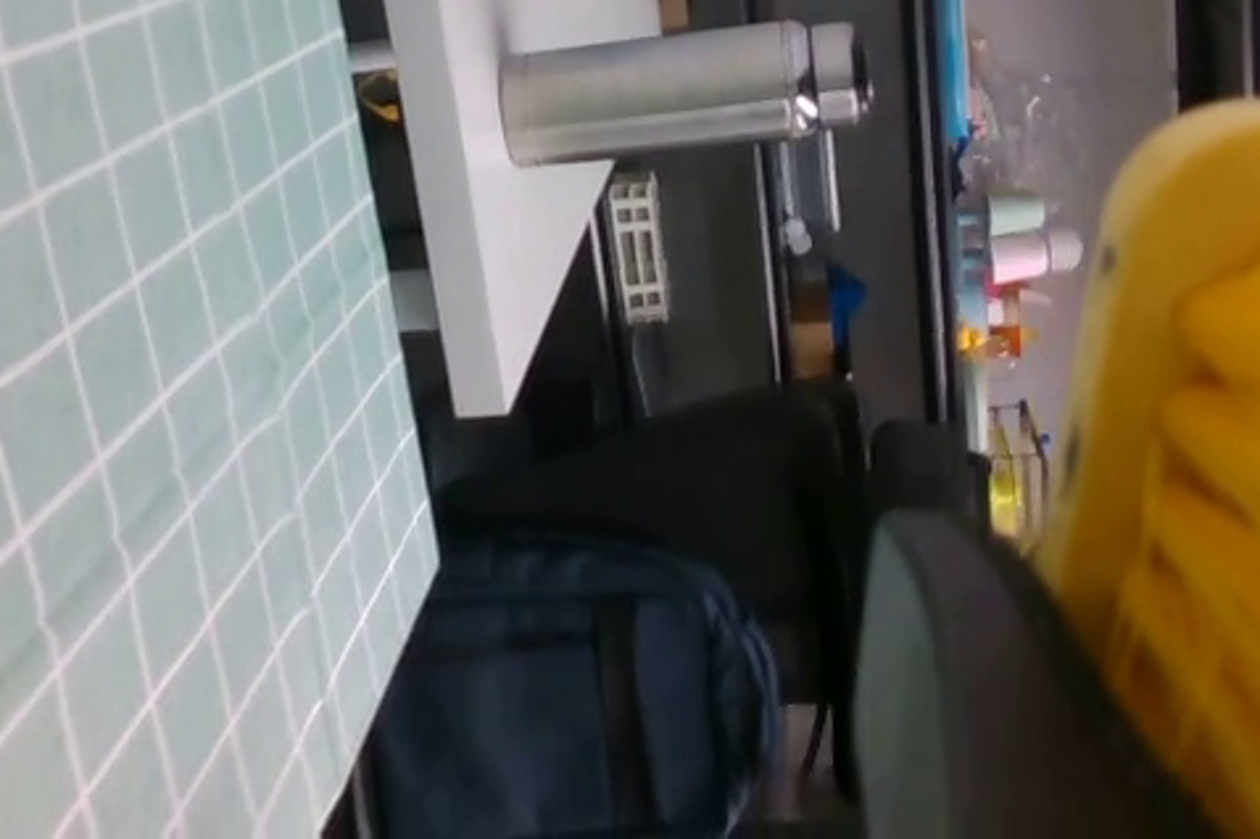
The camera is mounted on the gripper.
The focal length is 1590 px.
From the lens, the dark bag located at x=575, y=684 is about 155.9 cm away.
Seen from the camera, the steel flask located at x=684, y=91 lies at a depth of 103.9 cm.
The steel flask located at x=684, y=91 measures 7.3 cm across.
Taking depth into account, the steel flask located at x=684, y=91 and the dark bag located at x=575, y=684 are 74.9 cm apart.
